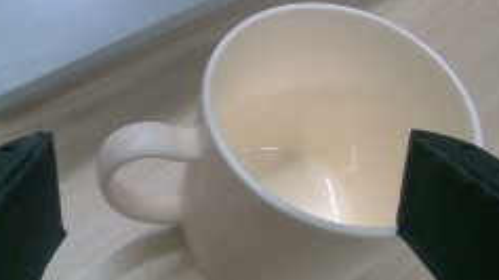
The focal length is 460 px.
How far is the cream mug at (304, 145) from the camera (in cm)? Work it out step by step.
Real span ≈ 11.7 cm
Edge pixels: (187, 246), (422, 44)
Apparent span = √((422 - 187)² + (246 - 44)²) = 310 px
Depth = focal length × real span / apparent span = 460 × 11.7 / 310 = 17.4 cm
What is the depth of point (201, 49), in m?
0.258
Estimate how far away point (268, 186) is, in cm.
21.6
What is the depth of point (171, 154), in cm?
13.9
